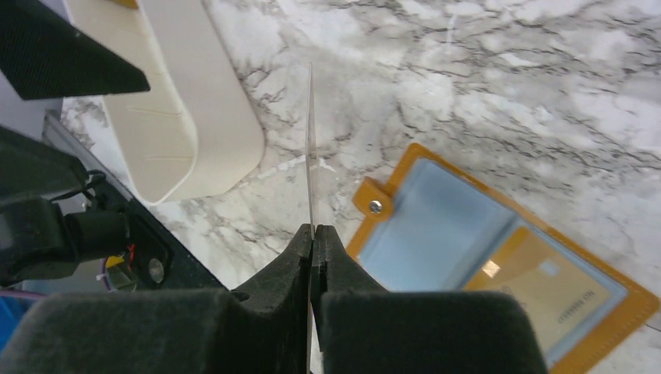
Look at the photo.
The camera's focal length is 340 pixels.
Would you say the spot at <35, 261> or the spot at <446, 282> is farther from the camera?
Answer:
The spot at <35, 261> is further away.
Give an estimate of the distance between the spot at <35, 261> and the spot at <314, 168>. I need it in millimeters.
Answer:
roughly 308mm
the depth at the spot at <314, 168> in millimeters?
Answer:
I'd estimate 288mm.
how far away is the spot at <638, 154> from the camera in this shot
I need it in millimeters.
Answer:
Around 179mm.
